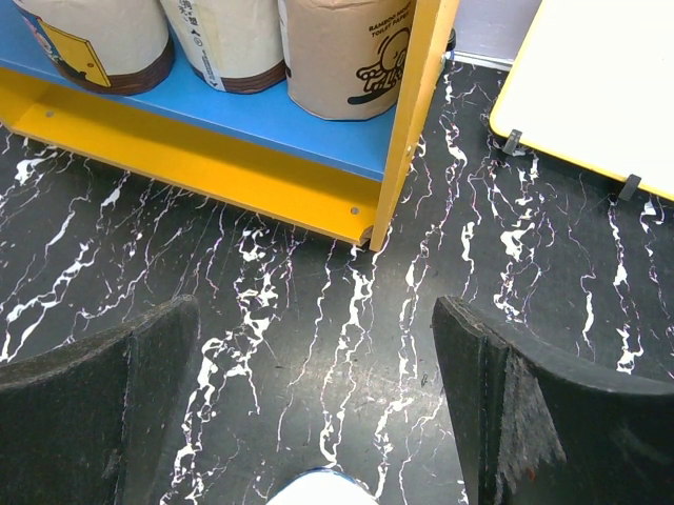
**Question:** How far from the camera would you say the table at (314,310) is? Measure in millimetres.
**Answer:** 443 millimetres

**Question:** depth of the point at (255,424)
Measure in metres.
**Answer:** 0.394 metres

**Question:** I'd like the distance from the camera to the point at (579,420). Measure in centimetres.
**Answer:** 6.4 centimetres

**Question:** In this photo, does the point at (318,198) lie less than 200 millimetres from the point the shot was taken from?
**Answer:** no

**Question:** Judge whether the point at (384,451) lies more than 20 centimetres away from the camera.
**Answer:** yes

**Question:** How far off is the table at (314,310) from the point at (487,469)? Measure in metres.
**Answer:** 0.348 metres

